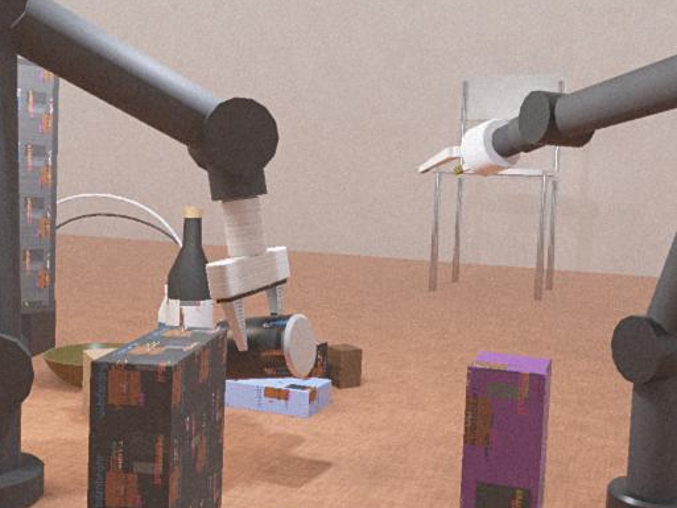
The distance of the point at (459, 388) from the block near (343, 366) is about 21.4 centimetres.
Straight-line distance, the box near (280, 395) to the can near (271, 349): 30.1 centimetres.
For the box near (280, 395) versus the can near (271, 349), the deeper object is the box.
The Euclidean distance from the point at (623, 446) to the point at (322, 408) measures 44.3 centimetres.
Relative to the camera, the block near (343, 366) sits at a depth of 130.8 centimetres.
The camera depth at the point at (623, 446) is 104.6 centimetres.
